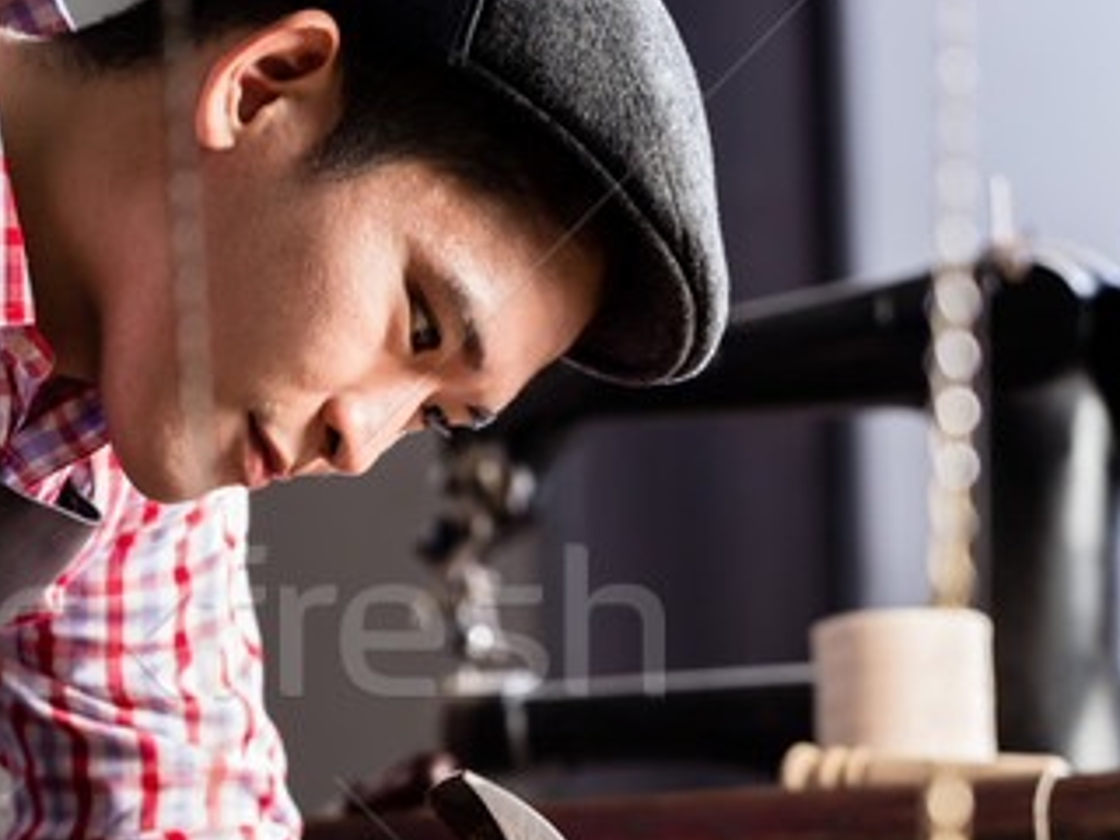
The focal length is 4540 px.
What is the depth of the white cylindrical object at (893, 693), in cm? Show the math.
Opposite edges: (813, 684), (995, 684)
Actual size ≈ 8.3 cm
Size in pixels = 995 - 813 = 182 px
Depth = focal length · actual size / size in pixels = 4540 · 8.3 / 182 = 207.0 cm
